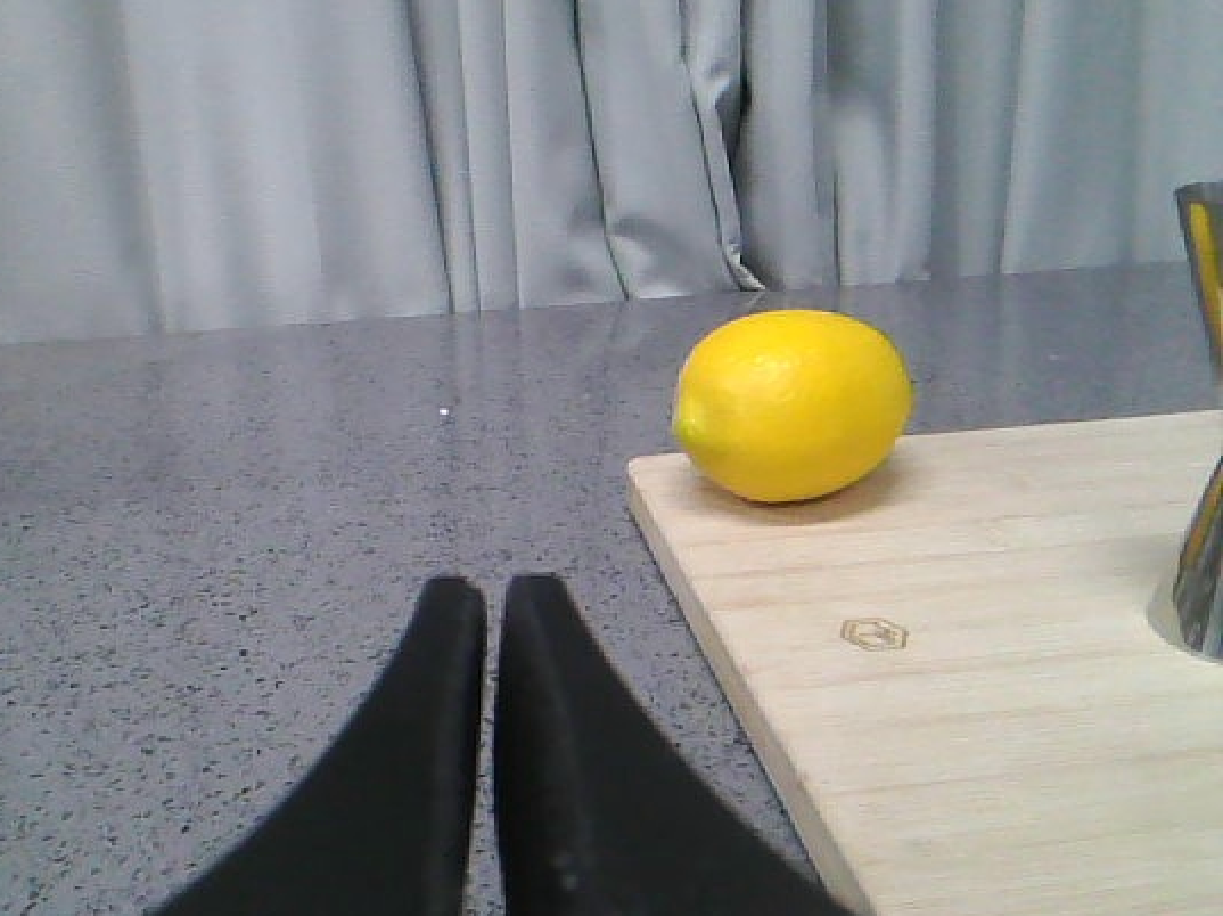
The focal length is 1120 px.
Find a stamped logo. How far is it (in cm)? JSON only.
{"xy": [875, 634], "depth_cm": 30.3}
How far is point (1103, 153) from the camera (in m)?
0.77
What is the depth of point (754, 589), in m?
0.33
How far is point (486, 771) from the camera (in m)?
0.27
